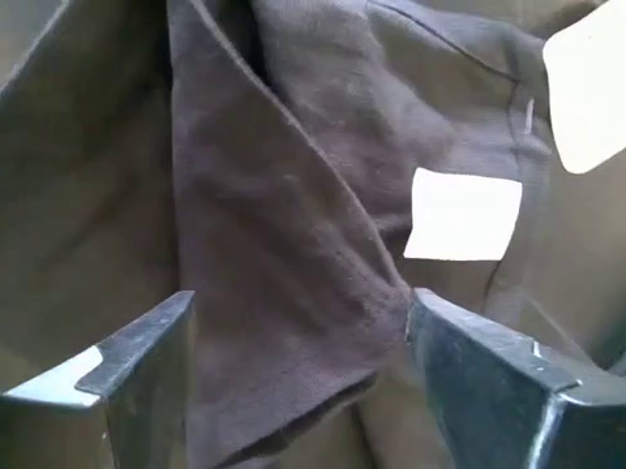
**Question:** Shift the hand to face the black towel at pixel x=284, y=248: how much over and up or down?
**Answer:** 5 millimeters to the left, 10 millimeters up

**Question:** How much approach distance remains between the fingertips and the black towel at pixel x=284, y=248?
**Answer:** 17 millimeters

